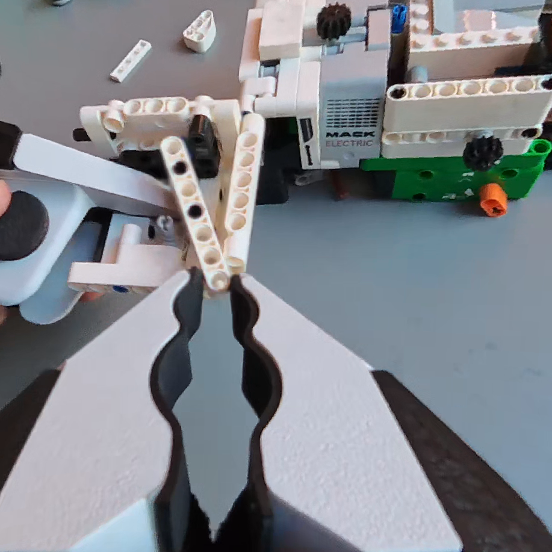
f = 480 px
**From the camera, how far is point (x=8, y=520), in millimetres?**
60

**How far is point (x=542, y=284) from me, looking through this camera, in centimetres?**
21.7

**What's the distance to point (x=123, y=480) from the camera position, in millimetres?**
68

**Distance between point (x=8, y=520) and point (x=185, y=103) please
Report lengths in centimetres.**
14.0

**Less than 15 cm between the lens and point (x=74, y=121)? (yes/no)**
no

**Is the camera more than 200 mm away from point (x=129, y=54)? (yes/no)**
yes

